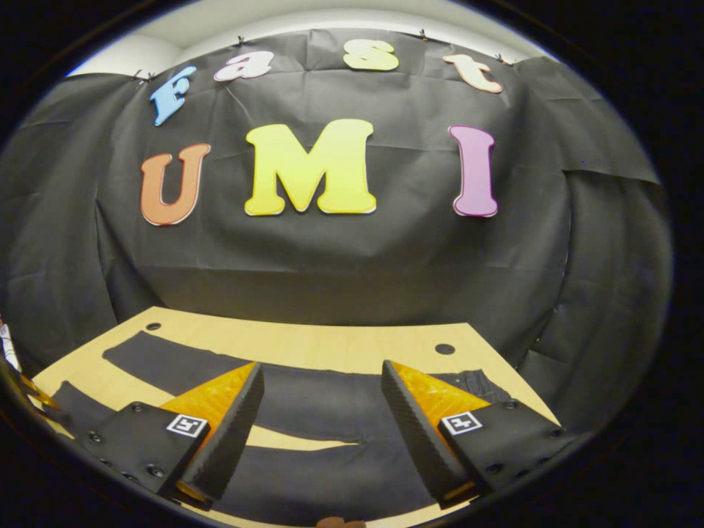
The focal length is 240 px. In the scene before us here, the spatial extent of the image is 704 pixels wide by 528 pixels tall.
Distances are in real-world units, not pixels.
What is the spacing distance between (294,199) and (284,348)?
0.439 m

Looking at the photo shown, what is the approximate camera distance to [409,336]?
634 millimetres

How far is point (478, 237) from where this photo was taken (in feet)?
2.136

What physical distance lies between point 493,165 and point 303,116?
0.592m

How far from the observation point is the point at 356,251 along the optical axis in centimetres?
61.4

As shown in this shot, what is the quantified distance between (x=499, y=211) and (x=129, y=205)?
4.239 feet

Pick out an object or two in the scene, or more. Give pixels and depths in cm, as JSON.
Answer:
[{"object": "waist", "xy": [481, 381], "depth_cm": 39.1}]

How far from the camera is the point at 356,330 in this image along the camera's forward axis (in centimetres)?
66.8

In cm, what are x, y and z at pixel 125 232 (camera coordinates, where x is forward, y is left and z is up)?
(56.6, 83.3, 14.5)

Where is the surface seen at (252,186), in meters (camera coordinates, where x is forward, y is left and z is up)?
(0.582, 0.269, 0.248)

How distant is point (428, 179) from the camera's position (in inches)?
23.10

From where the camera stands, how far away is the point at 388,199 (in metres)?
0.594

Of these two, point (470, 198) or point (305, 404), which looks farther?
point (470, 198)

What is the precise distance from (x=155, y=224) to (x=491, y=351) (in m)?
1.129

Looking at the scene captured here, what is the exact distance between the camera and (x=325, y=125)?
0.562m

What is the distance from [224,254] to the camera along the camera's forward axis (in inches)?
24.23

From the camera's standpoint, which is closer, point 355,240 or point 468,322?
point 355,240

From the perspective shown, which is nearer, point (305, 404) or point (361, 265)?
point (305, 404)
